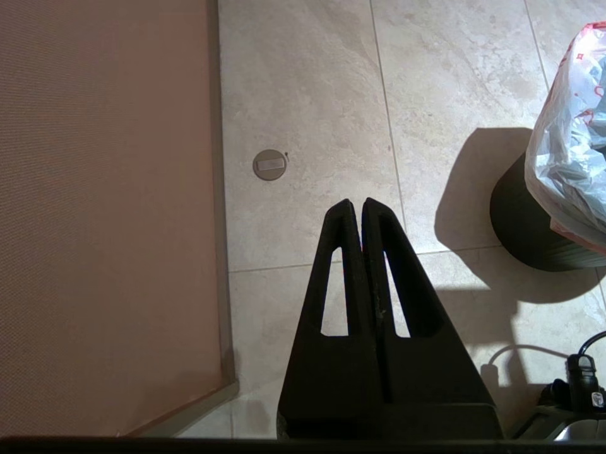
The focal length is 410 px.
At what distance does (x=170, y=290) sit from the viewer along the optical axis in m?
0.456

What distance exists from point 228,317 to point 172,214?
0.221 meters

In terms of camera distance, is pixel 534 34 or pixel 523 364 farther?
pixel 534 34

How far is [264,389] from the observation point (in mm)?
634

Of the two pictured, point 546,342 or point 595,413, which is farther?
point 546,342

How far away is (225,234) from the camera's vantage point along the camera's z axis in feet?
2.273

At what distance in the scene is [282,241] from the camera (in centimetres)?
69.2

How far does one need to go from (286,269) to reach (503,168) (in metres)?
0.424

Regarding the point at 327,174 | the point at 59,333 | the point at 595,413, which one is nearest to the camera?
the point at 59,333

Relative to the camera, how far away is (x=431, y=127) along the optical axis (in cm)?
74.2

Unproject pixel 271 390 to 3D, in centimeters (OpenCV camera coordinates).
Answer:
(-5.1, 25.8, 63.6)

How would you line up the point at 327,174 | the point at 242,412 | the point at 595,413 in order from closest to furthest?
the point at 595,413 → the point at 242,412 → the point at 327,174

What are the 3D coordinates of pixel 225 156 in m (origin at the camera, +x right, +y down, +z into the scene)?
(-0.140, -0.125, 0.733)

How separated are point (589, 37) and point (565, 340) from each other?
451 millimetres

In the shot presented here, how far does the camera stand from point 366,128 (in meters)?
0.746

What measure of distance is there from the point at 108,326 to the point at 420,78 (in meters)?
0.689

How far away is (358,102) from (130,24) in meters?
0.420

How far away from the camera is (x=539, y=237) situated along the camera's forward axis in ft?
1.873

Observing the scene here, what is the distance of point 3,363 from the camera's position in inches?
9.34

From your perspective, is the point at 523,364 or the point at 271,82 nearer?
the point at 523,364

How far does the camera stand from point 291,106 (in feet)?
2.501

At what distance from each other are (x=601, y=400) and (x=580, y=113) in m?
0.303

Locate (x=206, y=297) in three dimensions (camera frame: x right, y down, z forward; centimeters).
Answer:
(-13.4, 9.8, 56.4)
